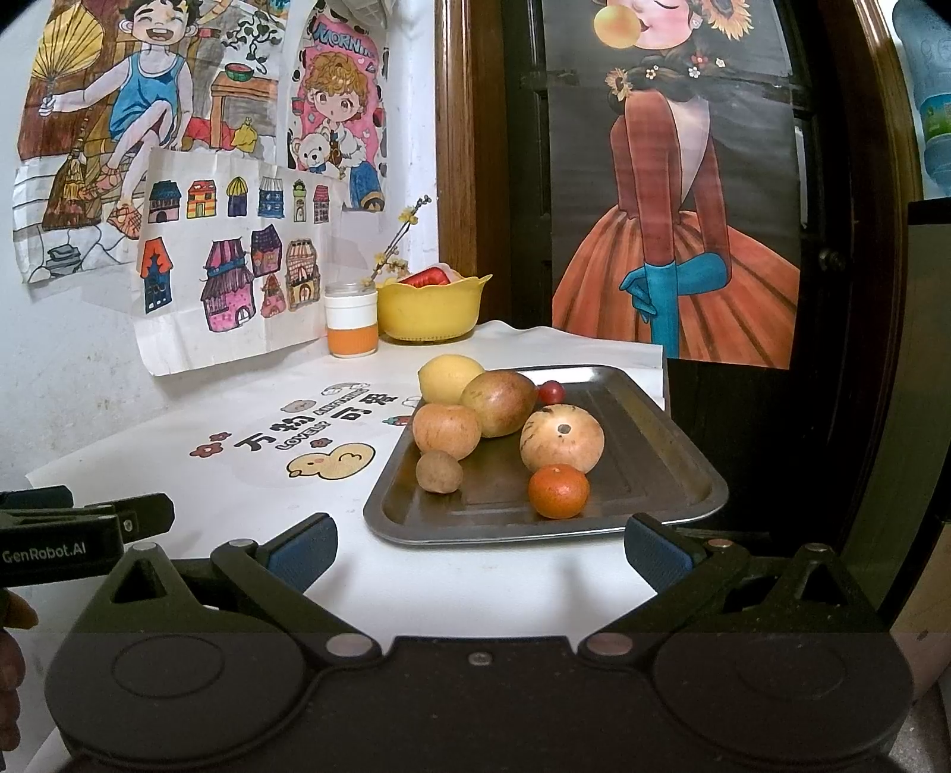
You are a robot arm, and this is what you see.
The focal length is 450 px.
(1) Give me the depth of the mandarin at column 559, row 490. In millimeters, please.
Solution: 229
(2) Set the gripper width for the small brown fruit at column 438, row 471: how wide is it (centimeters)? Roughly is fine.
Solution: 3
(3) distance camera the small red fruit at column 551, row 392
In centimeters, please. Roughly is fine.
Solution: 40
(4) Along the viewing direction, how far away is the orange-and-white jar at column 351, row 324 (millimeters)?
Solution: 630
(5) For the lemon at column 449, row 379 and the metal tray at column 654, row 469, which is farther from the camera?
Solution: lemon
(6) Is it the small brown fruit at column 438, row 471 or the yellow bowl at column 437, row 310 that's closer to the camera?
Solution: small brown fruit
